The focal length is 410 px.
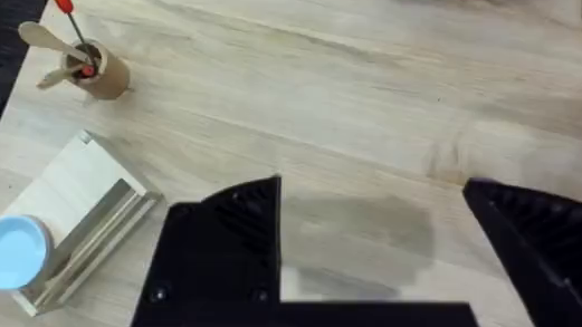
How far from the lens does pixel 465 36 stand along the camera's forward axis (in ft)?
1.698

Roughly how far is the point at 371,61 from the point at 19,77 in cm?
47.6

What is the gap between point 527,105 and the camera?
1.632 ft

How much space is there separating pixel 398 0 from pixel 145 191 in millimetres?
397

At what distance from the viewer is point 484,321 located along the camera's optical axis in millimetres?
460

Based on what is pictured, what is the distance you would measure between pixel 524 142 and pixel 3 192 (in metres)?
0.654

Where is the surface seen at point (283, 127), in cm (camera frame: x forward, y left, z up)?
(51.1, 1.0, 4.5)

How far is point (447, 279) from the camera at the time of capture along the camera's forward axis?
46.9 centimetres

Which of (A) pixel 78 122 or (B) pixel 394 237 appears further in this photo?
(A) pixel 78 122

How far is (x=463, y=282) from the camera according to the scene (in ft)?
1.533

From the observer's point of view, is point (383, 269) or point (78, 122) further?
point (78, 122)

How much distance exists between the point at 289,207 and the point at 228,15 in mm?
270

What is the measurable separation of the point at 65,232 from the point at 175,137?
6.54 inches

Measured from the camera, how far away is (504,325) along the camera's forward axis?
457 mm

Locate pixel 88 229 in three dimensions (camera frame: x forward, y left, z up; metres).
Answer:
(0.472, 0.236, -0.077)

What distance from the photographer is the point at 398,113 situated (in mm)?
505

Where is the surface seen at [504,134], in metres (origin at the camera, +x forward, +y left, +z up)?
(0.493, -0.256, 0.035)

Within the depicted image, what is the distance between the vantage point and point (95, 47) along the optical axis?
47.8cm

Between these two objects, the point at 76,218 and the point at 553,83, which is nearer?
the point at 76,218

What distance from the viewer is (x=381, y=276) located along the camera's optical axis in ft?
1.554

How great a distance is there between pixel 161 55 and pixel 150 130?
103 millimetres
